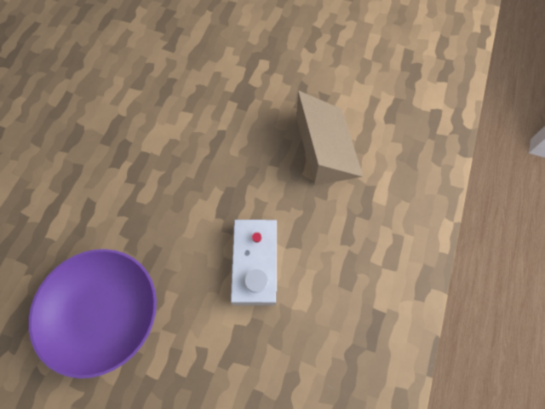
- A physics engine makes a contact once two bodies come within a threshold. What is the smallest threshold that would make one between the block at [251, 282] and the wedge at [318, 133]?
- Roughly 3 inches.
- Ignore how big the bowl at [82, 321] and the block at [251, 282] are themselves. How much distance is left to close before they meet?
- Roughly 3 inches.
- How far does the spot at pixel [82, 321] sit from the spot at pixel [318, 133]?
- Roughly 15 inches.
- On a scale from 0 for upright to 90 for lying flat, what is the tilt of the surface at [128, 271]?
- Roughly 50 deg.
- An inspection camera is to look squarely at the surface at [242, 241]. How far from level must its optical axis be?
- Roughly 90 deg.
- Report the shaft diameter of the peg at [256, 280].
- Roughly 1 inch.
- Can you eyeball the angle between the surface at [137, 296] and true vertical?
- Roughly 62 deg.
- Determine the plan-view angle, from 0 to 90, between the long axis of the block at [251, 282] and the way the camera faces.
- Roughly 1 deg.
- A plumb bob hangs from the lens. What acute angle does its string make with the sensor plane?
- Roughly 67 deg.
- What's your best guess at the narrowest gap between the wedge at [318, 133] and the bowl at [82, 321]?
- Roughly 9 inches.
